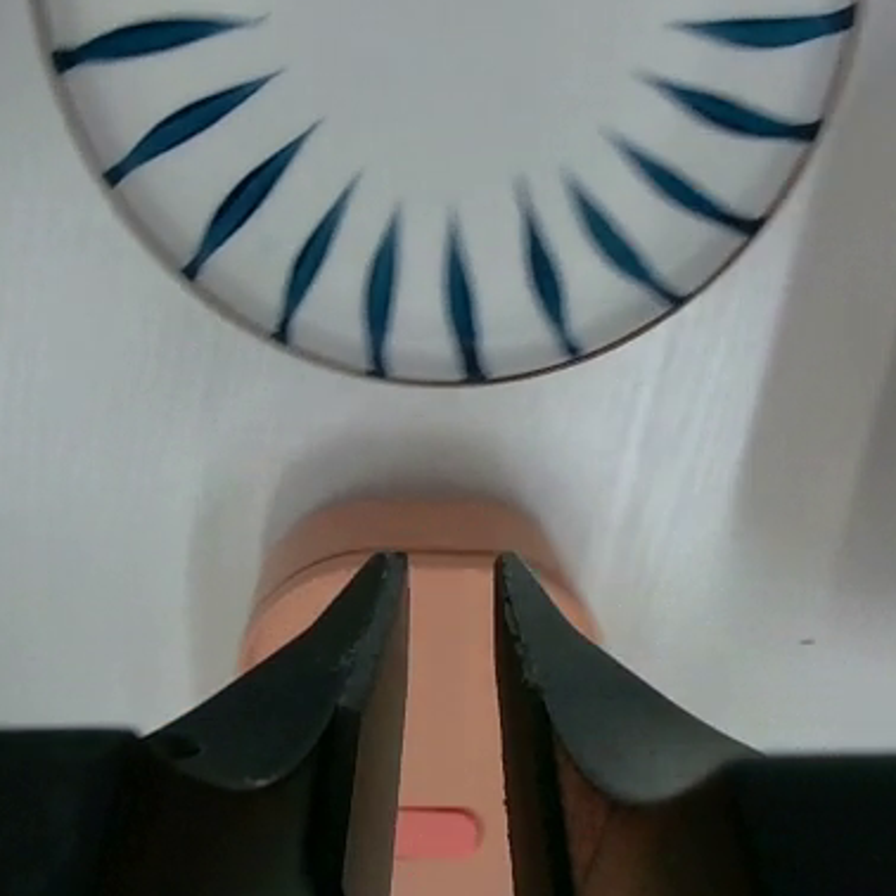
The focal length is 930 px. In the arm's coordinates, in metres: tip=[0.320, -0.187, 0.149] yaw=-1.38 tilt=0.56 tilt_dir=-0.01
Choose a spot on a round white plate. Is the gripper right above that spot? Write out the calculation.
Round white plate: pixel (444, 133)
Going straight down, the gripper lands at: (399, 392)
Error right in the picture ≈ 0.013 m
Error up in the picture ≈ 0.069 m
Picture right, in the arm's axes = (cos(yaw), sin(yaw)) = (cos(-1.38), sin(-1.38)) = (0.190, -0.982)
Picture up, in the arm's axes = (-sin(yaw), cos(yaw)) = (0.982, 0.190)
Move = error right · picture right + error up · picture up = 0.013 · (0.190, -0.982) + 0.069 · (0.982, 0.190) = (0.070, 0.000) m
Goal = tip + move = (0.320, -0.187) + (0.070, 0.000) = (0.390, -0.187) m
Length of the move = √(0.070² + 0.000²) = 0.070 m
Lined up (within 0.02 m)? 0.070 ≥ 0.02, so no
